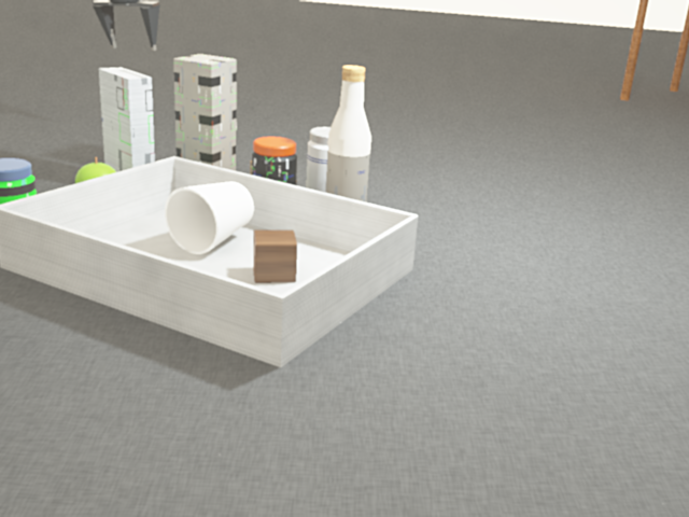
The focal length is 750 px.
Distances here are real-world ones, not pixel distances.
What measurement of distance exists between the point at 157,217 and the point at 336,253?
0.907 feet

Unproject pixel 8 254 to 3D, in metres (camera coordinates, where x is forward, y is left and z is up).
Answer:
(0.904, 0.391, 0.004)

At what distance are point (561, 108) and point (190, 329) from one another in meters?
1.635

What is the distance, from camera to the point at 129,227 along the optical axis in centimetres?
105.4

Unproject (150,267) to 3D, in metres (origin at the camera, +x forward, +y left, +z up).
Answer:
(0.789, 0.199, -0.009)

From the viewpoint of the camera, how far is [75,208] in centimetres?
98.9

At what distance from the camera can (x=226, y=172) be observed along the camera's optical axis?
3.558 ft

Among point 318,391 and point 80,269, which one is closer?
point 318,391

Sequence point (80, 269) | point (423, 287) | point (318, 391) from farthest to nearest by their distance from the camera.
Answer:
point (423, 287), point (80, 269), point (318, 391)

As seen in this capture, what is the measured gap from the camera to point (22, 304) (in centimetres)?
83.4

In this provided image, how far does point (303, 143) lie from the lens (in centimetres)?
155.7

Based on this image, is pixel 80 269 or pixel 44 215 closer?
pixel 80 269

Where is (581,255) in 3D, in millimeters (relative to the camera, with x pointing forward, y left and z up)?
(1065, -341, 4)

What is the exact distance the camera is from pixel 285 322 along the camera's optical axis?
727mm

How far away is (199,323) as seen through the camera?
77.8 centimetres

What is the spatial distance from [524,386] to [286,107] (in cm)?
129.8

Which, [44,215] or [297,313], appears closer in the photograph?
[297,313]

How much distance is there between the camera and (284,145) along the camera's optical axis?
3.503 ft

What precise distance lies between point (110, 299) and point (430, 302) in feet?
1.184

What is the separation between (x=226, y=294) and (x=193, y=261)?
0.228 meters

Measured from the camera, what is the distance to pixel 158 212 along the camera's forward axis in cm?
111.6

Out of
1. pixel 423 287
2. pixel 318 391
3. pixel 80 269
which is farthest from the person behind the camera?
pixel 423 287

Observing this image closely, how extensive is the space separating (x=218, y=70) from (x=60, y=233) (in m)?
0.429
